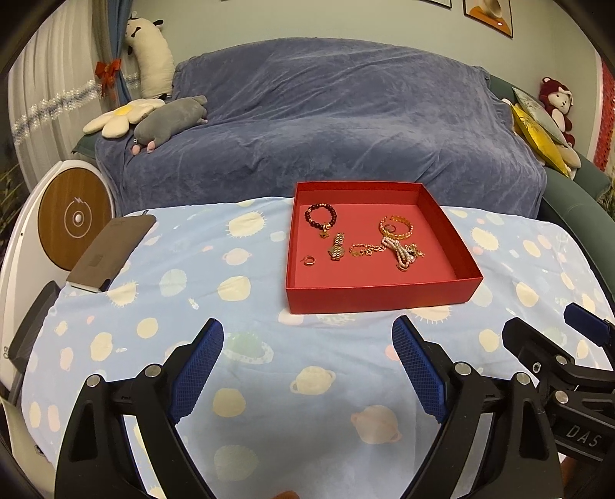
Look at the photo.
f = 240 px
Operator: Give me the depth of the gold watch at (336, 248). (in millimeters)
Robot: Approximately 344 mm
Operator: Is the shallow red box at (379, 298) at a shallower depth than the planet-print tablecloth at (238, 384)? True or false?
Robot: False
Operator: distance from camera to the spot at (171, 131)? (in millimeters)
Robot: Approximately 875 mm
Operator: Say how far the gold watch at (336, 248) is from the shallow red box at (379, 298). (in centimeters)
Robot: Approximately 11.5 cm
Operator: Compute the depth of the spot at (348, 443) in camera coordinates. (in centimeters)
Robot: Approximately 16.7 cm
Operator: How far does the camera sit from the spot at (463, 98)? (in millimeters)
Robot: Approximately 917 mm
